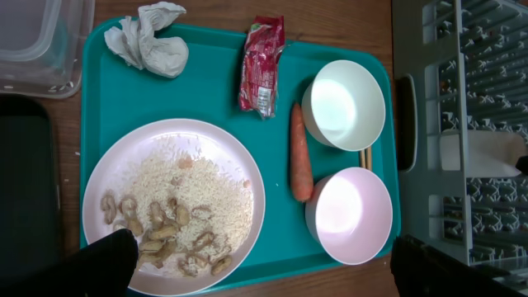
- Relative to the gripper, where exactly is the red crinkled snack wrapper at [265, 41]: left/right, above/below, ahead/behind (cm)?
- 0.1 cm to the right, 4.6 cm up and 29.1 cm forward.
- The white plate at [195, 134]: still ahead of the fingertips after they advance 30 cm in the direction they face? Yes or no?
- No
- hey which is nearer the gripper tips, the bowl at [349, 206] or the tray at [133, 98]?
- The tray is nearer.
- is the white plate at [195, 134] more right than the gripper fingers
Yes or no?
- No
